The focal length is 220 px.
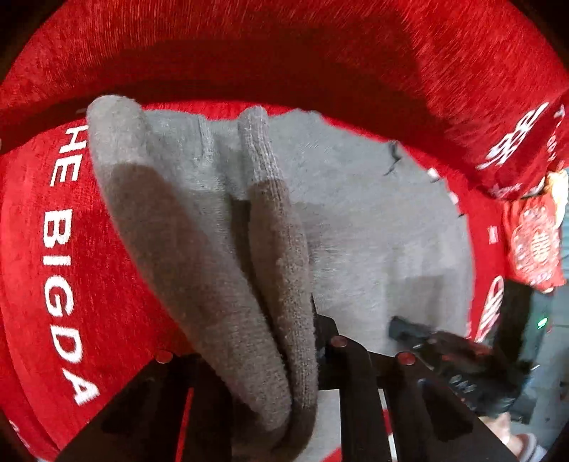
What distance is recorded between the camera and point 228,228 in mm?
122

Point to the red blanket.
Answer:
[320, 53]

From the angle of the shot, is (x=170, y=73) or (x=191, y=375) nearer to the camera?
(x=191, y=375)

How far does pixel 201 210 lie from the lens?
11.7cm

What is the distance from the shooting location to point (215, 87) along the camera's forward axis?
0.132m

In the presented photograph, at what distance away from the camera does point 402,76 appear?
0.372ft

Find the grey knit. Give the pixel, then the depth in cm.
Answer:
[373,227], 18.5 cm

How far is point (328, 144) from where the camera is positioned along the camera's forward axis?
0.178 m

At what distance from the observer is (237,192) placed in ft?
0.433

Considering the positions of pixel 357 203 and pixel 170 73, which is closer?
pixel 170 73

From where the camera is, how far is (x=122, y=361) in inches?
4.37

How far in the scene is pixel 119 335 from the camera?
0.114m

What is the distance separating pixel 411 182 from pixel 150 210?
0.254 metres

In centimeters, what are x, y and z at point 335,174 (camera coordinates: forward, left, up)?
(17.8, -4.2, 5.7)

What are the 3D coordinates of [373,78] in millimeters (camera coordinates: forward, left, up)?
(122, -66, 123)

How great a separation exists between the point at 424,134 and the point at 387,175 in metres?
0.080

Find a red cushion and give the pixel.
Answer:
(533, 242)

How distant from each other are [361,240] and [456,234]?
0.209 m

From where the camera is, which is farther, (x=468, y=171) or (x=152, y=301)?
(x=468, y=171)

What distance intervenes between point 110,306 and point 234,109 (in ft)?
0.605
